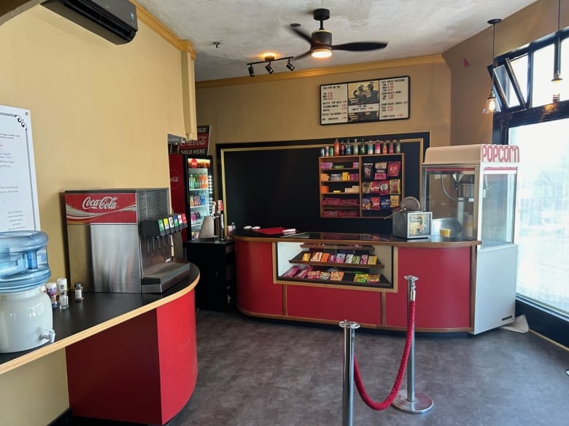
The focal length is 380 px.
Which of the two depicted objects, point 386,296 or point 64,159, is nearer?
point 64,159

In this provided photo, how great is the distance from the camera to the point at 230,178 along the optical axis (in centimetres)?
726

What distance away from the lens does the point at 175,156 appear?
6.17m

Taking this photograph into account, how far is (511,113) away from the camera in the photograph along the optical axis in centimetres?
475

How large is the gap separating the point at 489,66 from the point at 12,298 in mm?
5666

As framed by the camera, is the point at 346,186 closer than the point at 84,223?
No

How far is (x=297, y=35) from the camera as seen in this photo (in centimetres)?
498

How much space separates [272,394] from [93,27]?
121 inches

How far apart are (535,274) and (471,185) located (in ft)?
4.34

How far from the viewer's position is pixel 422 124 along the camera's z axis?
6242mm

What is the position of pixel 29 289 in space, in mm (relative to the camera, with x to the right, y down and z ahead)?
(-1249, 375, 1854)

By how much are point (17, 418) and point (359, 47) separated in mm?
4553

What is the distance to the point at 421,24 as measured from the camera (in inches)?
187

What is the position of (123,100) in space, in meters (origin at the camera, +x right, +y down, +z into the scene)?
(-1.60, -1.12, 3.76)

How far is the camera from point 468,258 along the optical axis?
413 centimetres

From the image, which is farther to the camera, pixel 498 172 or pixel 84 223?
pixel 498 172

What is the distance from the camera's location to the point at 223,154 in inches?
286

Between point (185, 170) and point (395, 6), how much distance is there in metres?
3.80

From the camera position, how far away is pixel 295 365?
366 centimetres

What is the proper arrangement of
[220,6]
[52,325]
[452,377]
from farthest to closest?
[220,6], [452,377], [52,325]

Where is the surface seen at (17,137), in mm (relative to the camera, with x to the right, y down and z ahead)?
(-1713, -483, 2432)

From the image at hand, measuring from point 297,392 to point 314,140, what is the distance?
4573 millimetres

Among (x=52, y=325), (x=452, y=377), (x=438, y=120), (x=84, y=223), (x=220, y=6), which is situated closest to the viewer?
(x=52, y=325)
